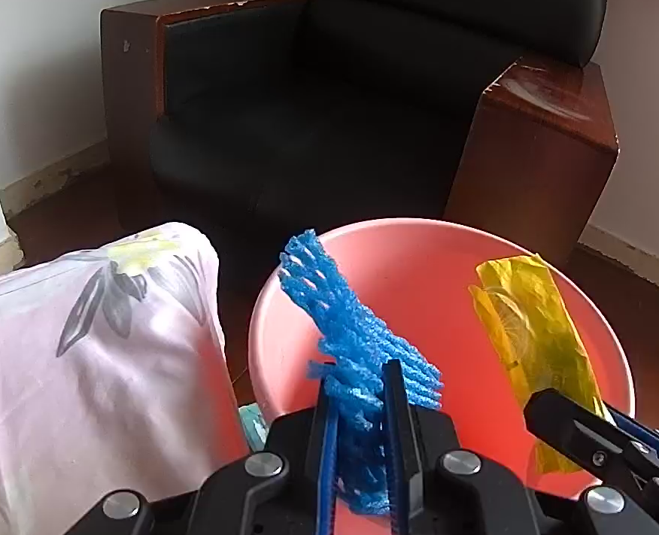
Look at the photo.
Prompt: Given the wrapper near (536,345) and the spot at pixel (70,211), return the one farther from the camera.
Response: the spot at pixel (70,211)

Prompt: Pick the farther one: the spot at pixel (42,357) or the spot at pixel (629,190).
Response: the spot at pixel (629,190)

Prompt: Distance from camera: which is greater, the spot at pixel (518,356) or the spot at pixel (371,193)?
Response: the spot at pixel (371,193)

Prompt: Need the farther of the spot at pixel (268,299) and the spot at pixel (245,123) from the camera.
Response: the spot at pixel (245,123)

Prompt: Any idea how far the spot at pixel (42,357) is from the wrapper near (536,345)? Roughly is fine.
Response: 10 in

